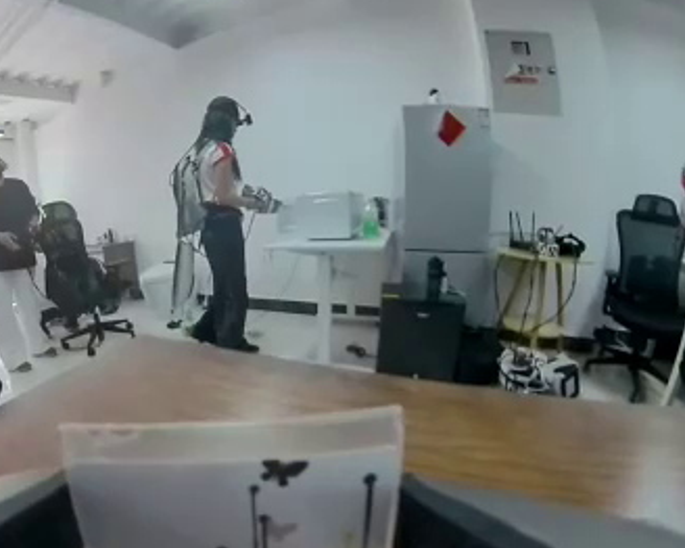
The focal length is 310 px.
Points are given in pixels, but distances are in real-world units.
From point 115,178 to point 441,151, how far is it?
3.404 m

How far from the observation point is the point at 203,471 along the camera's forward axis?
63 mm

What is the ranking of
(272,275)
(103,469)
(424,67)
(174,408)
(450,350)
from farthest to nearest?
(272,275), (424,67), (450,350), (174,408), (103,469)

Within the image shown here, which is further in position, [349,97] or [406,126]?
[349,97]

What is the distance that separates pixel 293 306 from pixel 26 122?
5.021 metres

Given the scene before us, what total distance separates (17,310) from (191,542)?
268.0 centimetres

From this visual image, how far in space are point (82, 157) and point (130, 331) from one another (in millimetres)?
2798

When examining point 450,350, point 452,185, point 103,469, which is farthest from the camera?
point 452,185

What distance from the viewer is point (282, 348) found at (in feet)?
6.956

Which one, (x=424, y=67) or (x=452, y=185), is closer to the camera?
(x=452, y=185)

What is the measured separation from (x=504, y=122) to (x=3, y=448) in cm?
272.2

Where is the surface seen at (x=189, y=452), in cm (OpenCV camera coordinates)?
(-3.6, 4.5, 6.4)

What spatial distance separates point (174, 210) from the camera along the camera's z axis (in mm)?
2959

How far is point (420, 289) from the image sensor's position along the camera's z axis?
1.832 metres

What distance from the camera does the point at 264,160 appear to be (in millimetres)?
2706

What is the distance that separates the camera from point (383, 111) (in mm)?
2456

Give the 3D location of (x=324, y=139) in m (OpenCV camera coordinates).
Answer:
(-0.106, -1.101, 2.578)

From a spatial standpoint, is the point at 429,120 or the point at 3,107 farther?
the point at 3,107

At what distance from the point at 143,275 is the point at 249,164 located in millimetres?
1421

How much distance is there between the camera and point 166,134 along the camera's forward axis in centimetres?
285.3

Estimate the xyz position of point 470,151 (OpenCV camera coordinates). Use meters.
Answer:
(0.770, -0.711, 1.890)

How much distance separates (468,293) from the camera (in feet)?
6.777

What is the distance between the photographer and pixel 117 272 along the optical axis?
6.477ft
